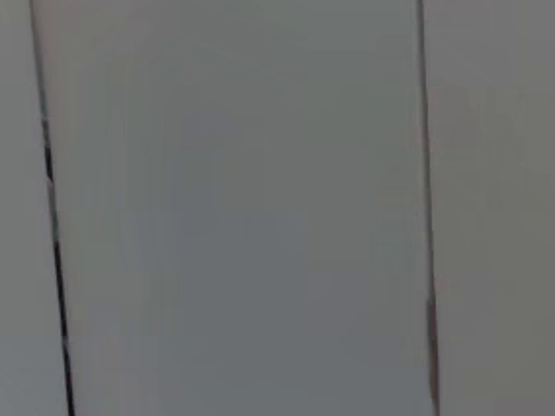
Q1. Let me know the depth of the spot at <475, 340>. Give it in centimeters. No need to be exact.
A1. Estimated at 48 cm.

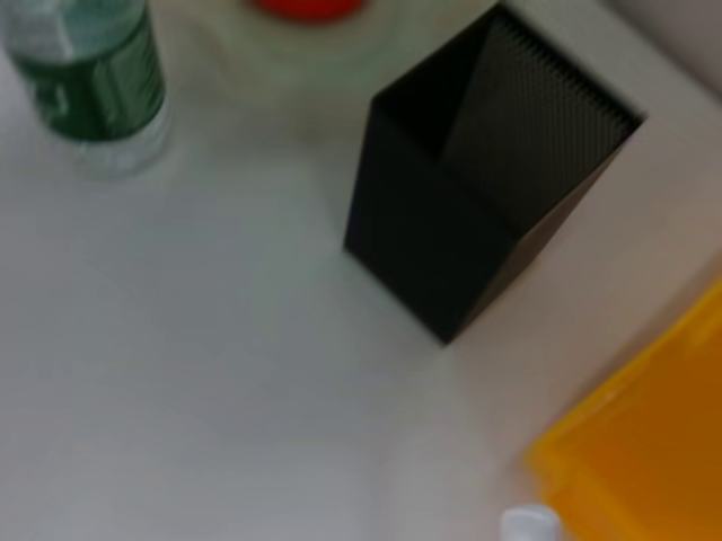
Q2. Let me know the depth of the spot at <117, 333>. Give it in centimeters. No need to be exact.
A2. Estimated at 31 cm.

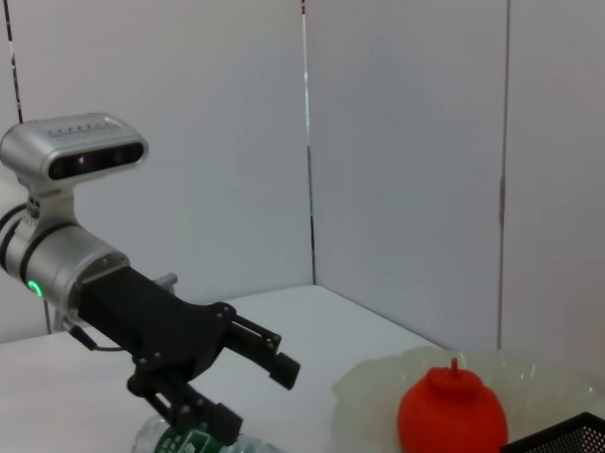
Q3. Let me know the depth of the spot at <257, 158>. Give it in centimeters. No need to be exact.
A3. Estimated at 91 cm.

